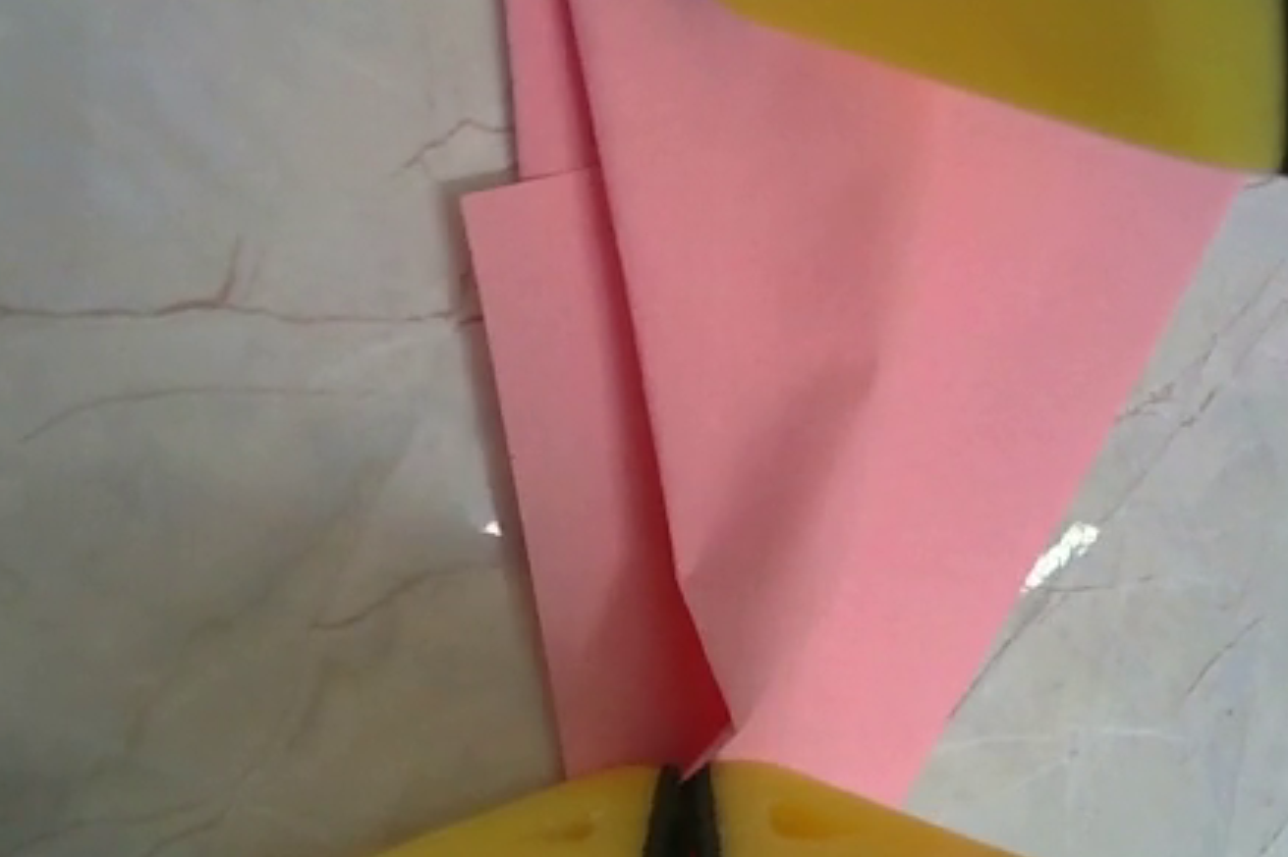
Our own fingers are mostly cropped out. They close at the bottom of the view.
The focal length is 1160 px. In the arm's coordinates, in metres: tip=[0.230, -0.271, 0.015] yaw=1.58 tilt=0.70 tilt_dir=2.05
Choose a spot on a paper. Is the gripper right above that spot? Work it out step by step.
Paper: pixel (832, 325)
Spot straight below the gripper: (664, 812)
Gap right in the image ≈ 0.016 m
Gap up in the image ≈ 0.039 m
Image right, in the arm's axes = (cos(yaw), sin(yaw)) = (cos(1.58), sin(1.58)) = (-0.009, 1.000)
Image up, in the arm's axes = (-sin(yaw), cos(yaw)) = (-1.000, -0.009)
Move = gap right × image right + gap up × image up = 0.016 × (-0.009, 1.000) + 0.039 × (-1.000, -0.009) = (-0.039, 0.016) m
New position = tip + move = (0.230, -0.271) + (-0.039, 0.016) = (0.191, -0.255) m
Length of the move = √((-0.039)² + 0.016²) = 0.042 m
Lined up (within 0.02 m)? 0.042 ≥ 0.02, so no
